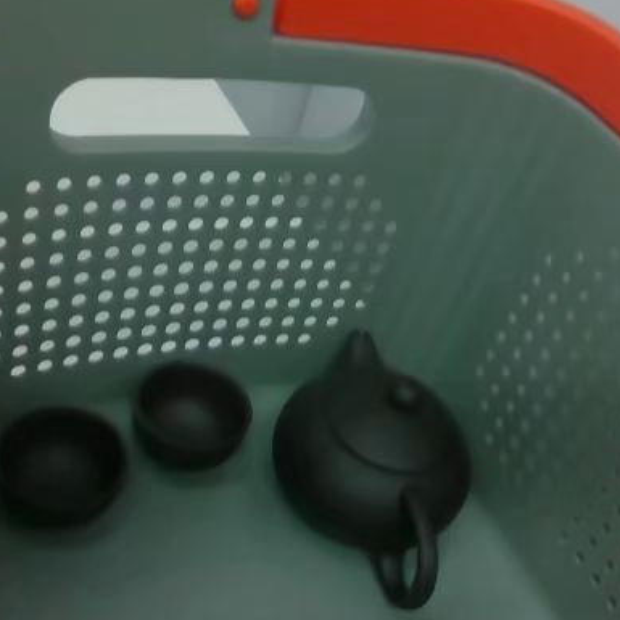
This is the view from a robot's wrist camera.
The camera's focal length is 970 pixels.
camera to the dark teapot distance pls
Answer in centimeters.
~37.6 cm
How far should the jaws open to grab the dark teapot? Answer in centimeters.
~8.2 cm
